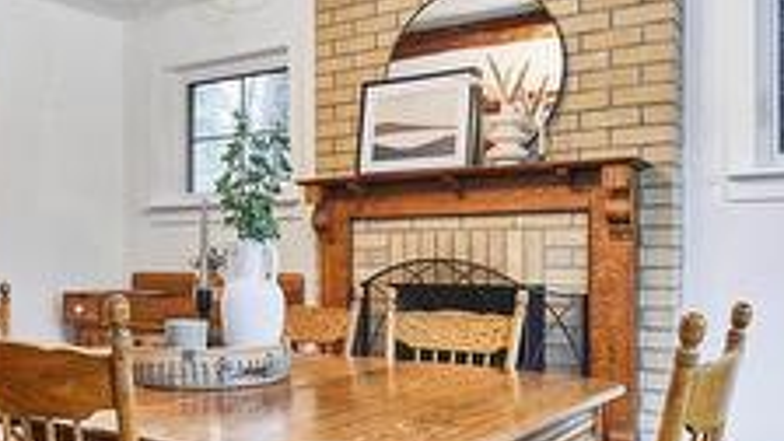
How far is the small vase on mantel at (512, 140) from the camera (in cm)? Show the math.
Opposite edges: (508, 108), (508, 164)
Physical size ≈ 23.4 cm
Size in pixels = 164 − 108 = 56 px
Focal length ≈ 830 px
Depth = focal length × physical size ÷ size in pixels = 830 × 23.4 ÷ 56 = 346.8 cm
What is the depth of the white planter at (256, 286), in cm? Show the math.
Opposite edges: (252, 239), (252, 348)
Physical size ≈ 26.6 cm
Size in pixels = 348 − 239 = 109 px
Depth = focal length × physical size ÷ size in pixels = 830 × 26.6 ÷ 109 = 202.6 cm
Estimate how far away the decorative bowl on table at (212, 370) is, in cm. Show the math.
Opposite edges: (132, 368), (291, 367)
Physical size ≈ 36.1 cm
Size in pixels = √((291 − 132)² + (368 − 367)²) = 159 px
Depth = focal length × physical size ÷ size in pixels = 830 × 36.1 ÷ 159 = 188.4 cm
